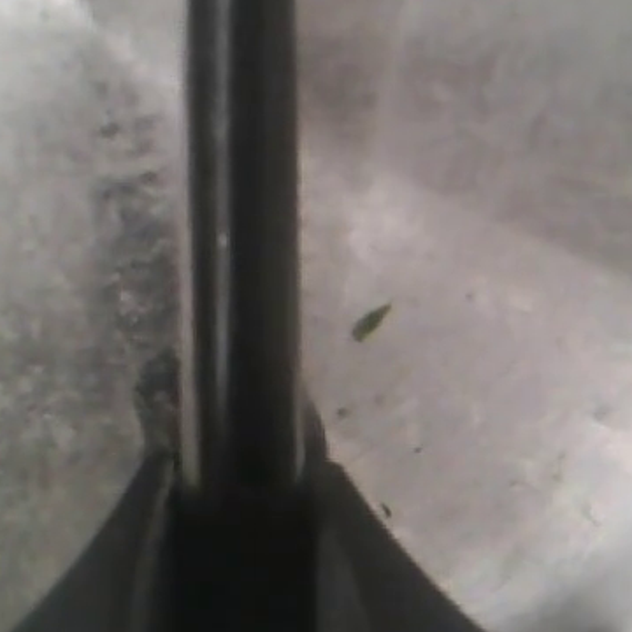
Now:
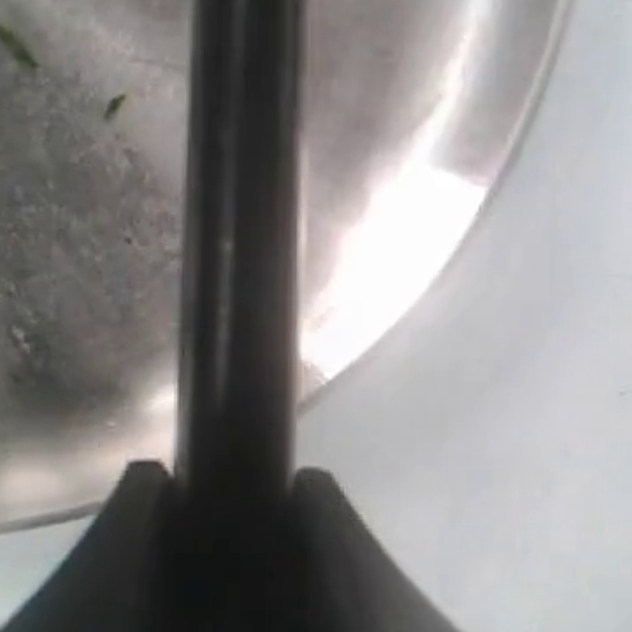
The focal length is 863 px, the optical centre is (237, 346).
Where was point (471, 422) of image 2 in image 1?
out of view
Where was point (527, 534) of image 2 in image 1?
out of view
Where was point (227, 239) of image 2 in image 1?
moved
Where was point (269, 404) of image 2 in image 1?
moved
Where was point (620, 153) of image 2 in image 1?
out of view
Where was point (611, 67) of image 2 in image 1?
out of view
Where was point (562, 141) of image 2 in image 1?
out of view
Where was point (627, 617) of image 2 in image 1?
out of view
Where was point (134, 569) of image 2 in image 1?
on the gripper
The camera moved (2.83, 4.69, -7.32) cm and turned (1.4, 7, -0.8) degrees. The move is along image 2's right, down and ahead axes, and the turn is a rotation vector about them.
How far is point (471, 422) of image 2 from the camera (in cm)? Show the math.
In image 1: out of view, so can't triangulate
Depth by eye ~ 23.5 cm
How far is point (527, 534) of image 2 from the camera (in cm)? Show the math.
In image 1: out of view, so can't triangulate
Depth by eye ~ 24.5 cm
